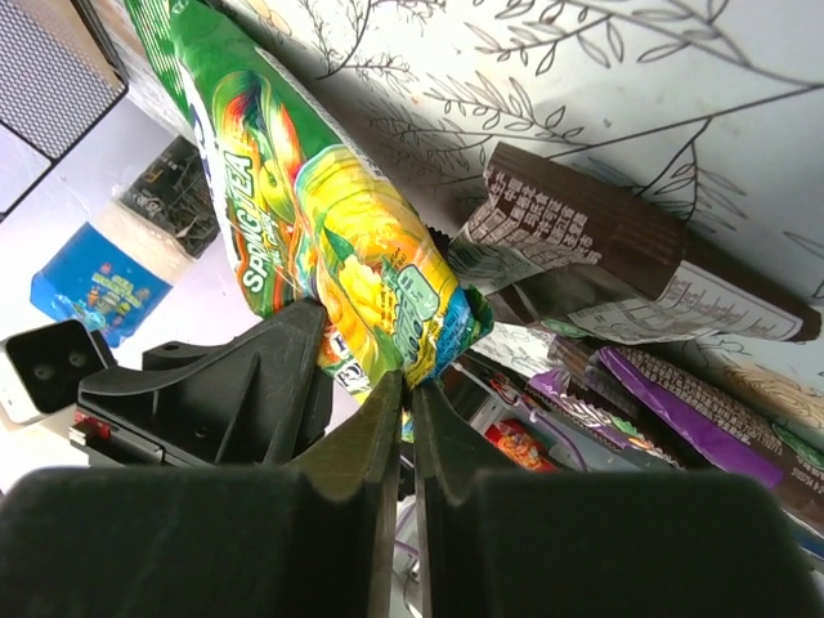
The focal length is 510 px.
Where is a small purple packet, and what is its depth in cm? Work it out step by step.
Location: (737, 438)
Endpoints: (702, 453), (735, 400)
Apparent span = √((735 - 702)² + (453 - 400)²) = 62 px
True span ≈ 1.7 cm
Depth = focal length · true span / apparent span = 510 · 1.7 / 62 = 14.0 cm
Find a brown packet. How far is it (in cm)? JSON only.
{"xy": [568, 254], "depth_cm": 9.2}
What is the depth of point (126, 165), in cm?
65.1
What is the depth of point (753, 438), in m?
0.129
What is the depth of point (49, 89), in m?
0.426
